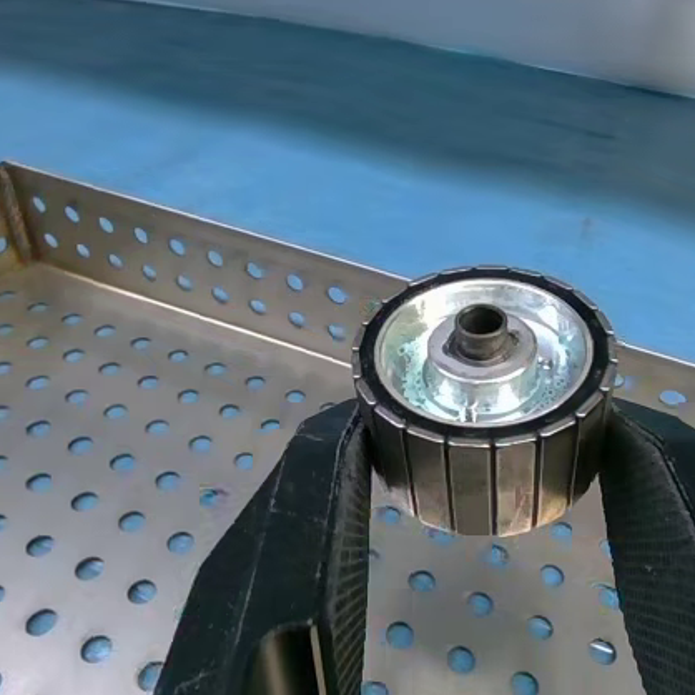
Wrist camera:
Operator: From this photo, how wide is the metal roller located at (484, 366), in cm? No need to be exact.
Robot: 3 cm
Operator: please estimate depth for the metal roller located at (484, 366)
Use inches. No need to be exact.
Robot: 3 in
